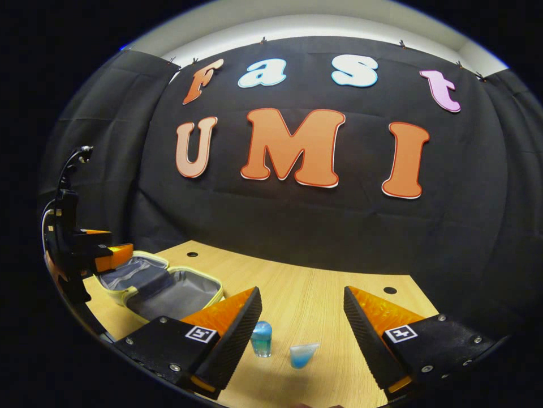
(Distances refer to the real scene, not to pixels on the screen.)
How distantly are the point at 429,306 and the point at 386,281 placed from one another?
0.746 ft

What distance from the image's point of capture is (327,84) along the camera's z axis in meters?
0.52

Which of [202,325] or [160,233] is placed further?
[160,233]

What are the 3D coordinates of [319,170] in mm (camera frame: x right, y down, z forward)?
(151, -124, 562)

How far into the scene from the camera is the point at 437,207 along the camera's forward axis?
0.44 metres

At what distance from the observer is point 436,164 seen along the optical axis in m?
0.42

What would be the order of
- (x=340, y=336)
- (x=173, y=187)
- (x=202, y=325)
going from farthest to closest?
(x=173, y=187) → (x=340, y=336) → (x=202, y=325)

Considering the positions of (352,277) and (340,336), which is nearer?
(340,336)

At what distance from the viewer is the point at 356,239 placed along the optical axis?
1.900ft

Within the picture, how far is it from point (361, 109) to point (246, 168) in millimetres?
479

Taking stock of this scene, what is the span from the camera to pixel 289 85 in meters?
0.57

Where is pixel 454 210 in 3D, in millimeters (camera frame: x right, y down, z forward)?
(659, 21, 407)

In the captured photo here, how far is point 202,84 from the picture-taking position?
2.420 feet

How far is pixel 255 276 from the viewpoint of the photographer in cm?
61.0

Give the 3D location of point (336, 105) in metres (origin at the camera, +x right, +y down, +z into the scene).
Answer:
(0.210, -0.393, 0.518)

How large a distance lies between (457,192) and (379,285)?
49.9cm

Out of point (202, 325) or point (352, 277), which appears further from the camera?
point (352, 277)

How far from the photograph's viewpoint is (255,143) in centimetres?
62.7

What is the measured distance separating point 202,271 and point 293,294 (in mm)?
348

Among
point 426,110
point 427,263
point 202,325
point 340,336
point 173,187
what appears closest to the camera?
point 202,325

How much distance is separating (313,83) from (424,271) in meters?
0.97

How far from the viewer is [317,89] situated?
53.4cm

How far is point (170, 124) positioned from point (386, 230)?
3.906ft
